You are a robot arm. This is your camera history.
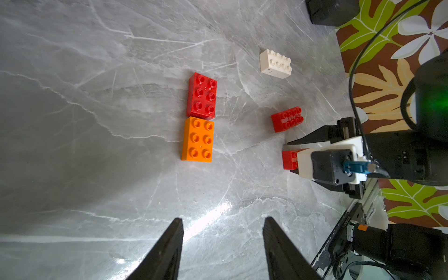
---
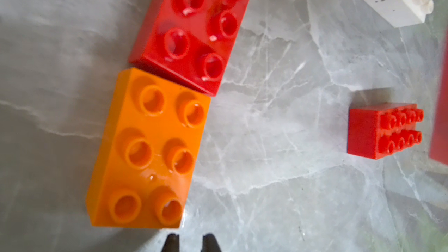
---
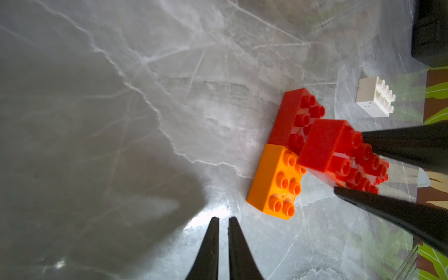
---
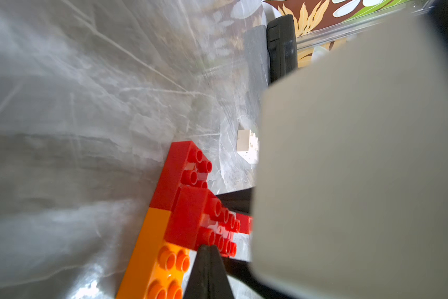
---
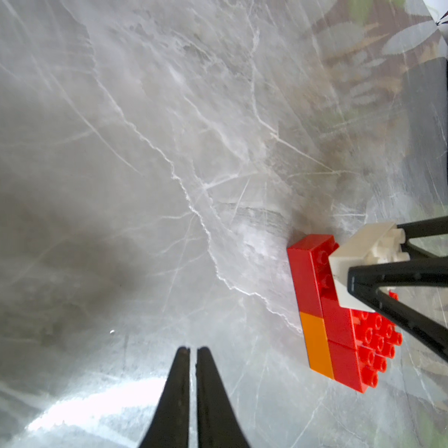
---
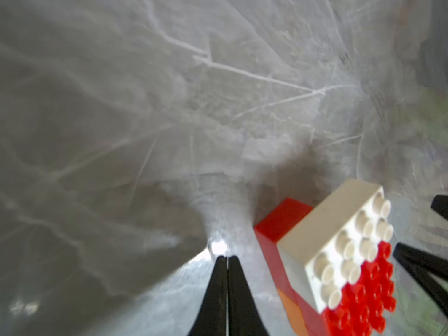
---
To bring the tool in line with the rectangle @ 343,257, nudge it right.
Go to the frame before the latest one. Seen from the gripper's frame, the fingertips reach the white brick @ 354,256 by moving 3.8in right, 0.1in up and 2.4in forward.
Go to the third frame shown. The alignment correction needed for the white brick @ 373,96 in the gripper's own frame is 7.6in right and 1.7in up.
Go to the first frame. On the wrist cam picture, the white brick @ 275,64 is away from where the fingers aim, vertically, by 2.8in up.
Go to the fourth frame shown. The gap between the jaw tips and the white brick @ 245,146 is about 7.1in.
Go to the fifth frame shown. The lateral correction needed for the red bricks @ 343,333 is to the right.
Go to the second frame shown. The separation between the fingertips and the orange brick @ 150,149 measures 1.8in.
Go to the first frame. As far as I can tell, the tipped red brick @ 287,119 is 11.3in from the camera.
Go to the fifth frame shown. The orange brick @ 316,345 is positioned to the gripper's right.
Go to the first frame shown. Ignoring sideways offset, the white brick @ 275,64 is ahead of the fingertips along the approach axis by 9.3in.
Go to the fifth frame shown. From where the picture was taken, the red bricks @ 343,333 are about 6.8in away.
